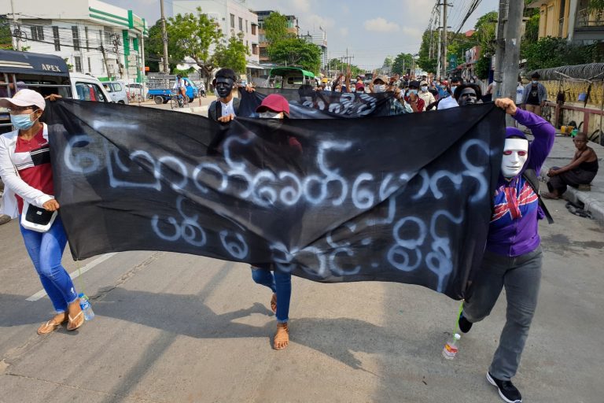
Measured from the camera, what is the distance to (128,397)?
2977mm

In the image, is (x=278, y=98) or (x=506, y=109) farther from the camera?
(x=278, y=98)

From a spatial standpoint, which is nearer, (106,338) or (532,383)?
(532,383)

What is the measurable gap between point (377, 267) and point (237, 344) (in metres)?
1.20

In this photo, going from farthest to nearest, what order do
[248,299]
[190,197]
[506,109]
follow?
1. [248,299]
2. [190,197]
3. [506,109]

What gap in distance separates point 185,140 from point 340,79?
16234mm

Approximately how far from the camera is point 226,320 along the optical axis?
3951 millimetres

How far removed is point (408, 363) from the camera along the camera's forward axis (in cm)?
331

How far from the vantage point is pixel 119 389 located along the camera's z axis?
3059 millimetres

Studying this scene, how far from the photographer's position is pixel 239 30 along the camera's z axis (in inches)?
2692

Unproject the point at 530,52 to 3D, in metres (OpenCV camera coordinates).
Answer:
(12.10, -7.89, 25.64)

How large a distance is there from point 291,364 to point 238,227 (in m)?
1.02

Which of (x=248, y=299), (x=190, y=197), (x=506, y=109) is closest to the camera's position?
(x=506, y=109)

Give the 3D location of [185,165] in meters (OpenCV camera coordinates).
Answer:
(-0.86, -0.26, 3.56)

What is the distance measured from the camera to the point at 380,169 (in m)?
3.24

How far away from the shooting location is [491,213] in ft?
9.60

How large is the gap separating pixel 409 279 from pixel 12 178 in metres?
2.87

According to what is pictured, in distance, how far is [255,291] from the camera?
179 inches

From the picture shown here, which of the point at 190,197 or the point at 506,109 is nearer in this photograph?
the point at 506,109

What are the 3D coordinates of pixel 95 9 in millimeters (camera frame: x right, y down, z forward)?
(-19614, -18194, 46000)

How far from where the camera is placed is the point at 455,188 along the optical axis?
3.10 metres

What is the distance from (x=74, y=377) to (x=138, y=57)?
56345 mm

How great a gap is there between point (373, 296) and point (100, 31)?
50869mm
